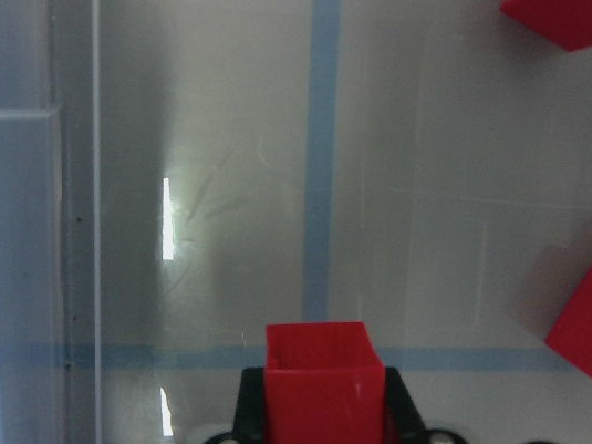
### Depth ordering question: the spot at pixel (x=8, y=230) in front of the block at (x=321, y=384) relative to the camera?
no

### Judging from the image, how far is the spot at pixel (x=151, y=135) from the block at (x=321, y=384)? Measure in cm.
Straight line: 10.5 cm.

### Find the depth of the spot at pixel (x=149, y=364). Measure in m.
Close to 0.198 m.

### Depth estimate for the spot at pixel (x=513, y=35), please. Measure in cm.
Approximately 18.4 cm.

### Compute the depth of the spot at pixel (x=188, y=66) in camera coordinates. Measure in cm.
The camera is 17.9 cm from the spot at pixel (x=188, y=66).

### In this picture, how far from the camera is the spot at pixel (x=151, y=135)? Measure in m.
Around 0.182 m.

